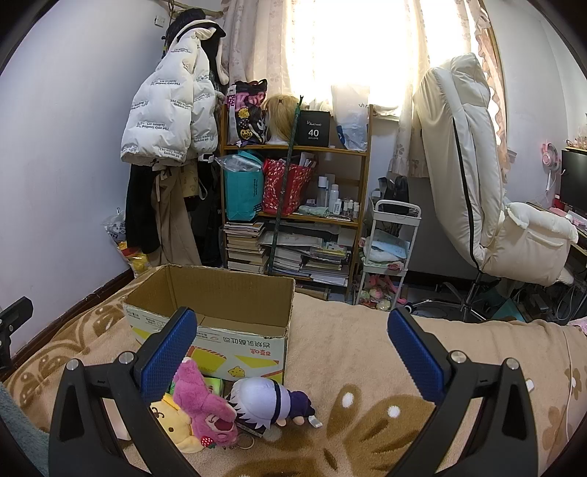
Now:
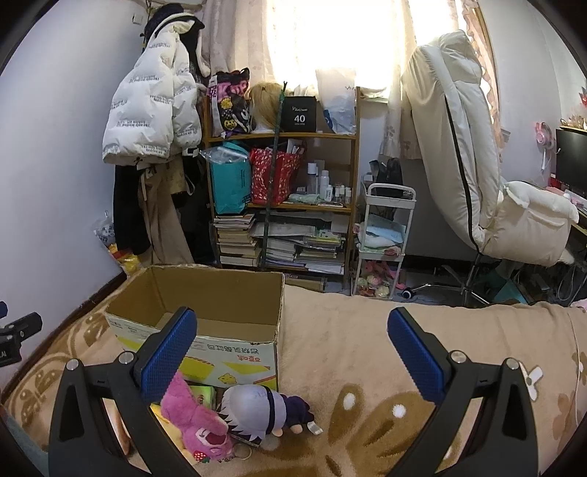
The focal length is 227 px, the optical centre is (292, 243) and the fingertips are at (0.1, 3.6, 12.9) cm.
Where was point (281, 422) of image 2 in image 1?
[285, 413]
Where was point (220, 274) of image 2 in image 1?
[234, 275]
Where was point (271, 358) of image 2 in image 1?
[280, 352]
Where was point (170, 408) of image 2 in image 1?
[183, 394]
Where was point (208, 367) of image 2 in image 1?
[220, 359]
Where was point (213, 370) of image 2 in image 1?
[224, 363]
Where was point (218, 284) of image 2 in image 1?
[232, 285]
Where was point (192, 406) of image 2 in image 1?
[204, 394]
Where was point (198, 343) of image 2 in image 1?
[214, 335]
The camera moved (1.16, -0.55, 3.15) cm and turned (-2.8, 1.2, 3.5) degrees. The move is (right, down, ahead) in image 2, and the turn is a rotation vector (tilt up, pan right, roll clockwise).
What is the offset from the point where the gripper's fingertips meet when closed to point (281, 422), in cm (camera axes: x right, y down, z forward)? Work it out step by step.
In image 1: (285, 413)
Lens distortion: too large to triangulate
Depth ≈ 18.9 cm
Right of the camera ≈ -1.1 cm
Down from the camera ≈ 19.4 cm
Offset = (right, down, depth) - fingertips = (-1.1, 19.4, 18.9) - (0.1, 3.6, 12.9) = (-1.2, 15.8, 6.0) cm
If I closed now, would that point be between the fingertips? no
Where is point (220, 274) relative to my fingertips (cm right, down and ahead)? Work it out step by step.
In image 1: (234, 275)
Lens distortion: too large to triangulate
Depth ≈ 34.6 cm
Right of the camera ≈ -11.5 cm
Down from the camera ≈ 4.9 cm
Offset = (right, down, depth) - fingertips = (-11.5, 4.9, 34.6) - (0.1, 3.6, 12.9) = (-11.6, 1.3, 21.7) cm
If I closed now, would that point be between the fingertips? no
